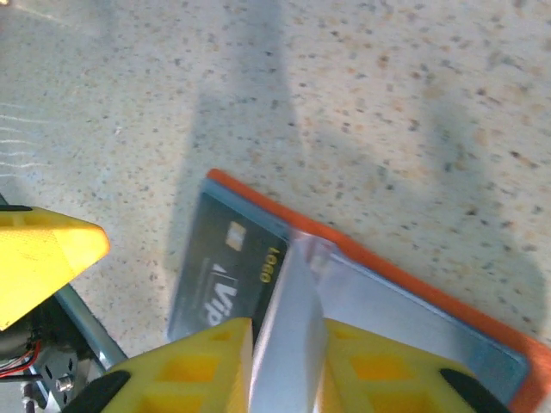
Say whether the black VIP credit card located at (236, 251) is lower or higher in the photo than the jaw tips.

higher

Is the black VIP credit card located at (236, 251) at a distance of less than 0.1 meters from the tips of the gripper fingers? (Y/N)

Y

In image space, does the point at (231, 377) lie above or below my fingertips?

below

